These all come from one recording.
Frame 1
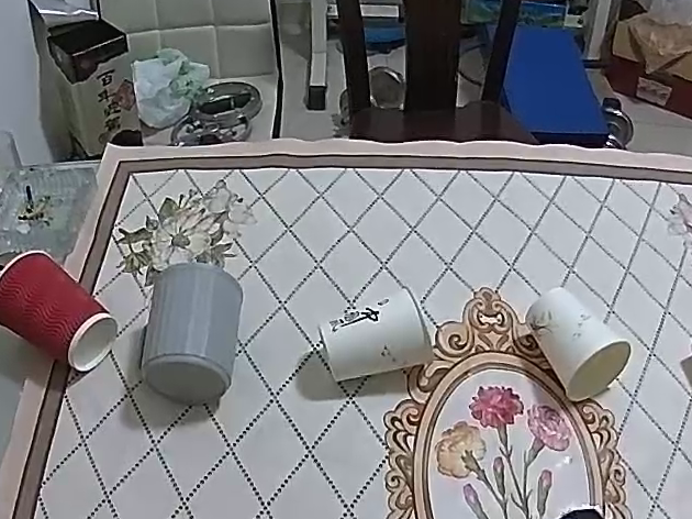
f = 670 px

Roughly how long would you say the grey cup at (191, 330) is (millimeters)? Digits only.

125

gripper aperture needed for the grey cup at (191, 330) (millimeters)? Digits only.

80

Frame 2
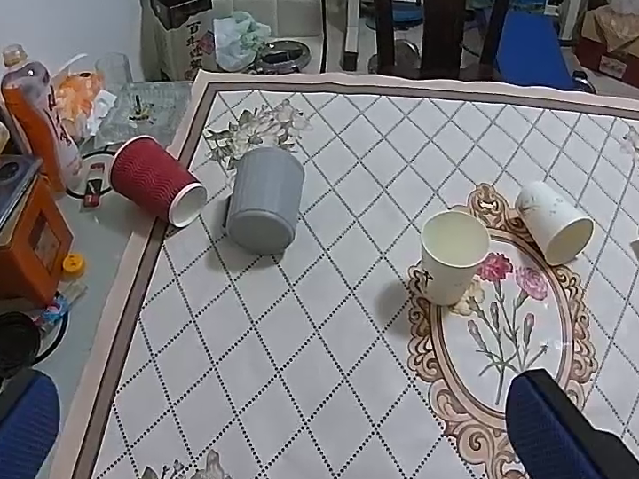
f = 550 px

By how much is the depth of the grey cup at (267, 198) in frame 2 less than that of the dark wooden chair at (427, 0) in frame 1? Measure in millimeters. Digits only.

608

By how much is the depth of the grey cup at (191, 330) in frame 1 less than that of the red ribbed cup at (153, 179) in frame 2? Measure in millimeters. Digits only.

84

